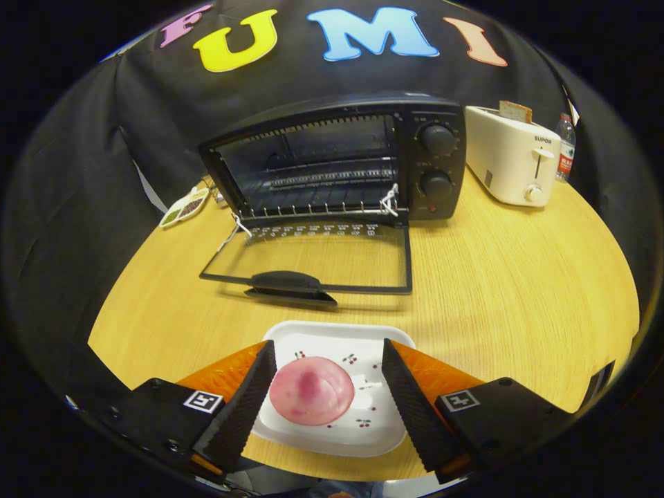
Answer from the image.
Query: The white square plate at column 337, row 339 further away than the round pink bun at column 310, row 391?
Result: Yes
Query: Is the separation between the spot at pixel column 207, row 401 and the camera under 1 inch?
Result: No
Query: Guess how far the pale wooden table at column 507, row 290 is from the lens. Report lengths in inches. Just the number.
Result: 7.8
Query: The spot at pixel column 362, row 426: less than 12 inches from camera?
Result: Yes
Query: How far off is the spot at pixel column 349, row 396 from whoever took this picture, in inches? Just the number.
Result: 5.8
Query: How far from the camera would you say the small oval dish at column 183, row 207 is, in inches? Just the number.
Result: 22.2
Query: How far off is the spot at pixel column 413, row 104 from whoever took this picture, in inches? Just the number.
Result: 6.9
